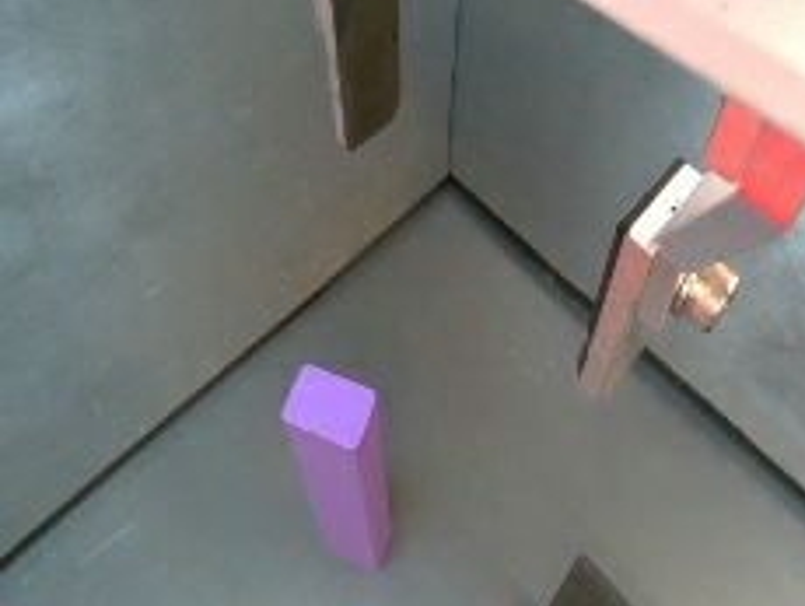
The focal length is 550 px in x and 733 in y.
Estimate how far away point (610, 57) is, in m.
0.351
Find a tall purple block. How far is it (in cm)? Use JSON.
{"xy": [334, 425], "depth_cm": 20.7}
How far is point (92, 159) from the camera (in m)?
0.290
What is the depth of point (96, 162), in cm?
29.1
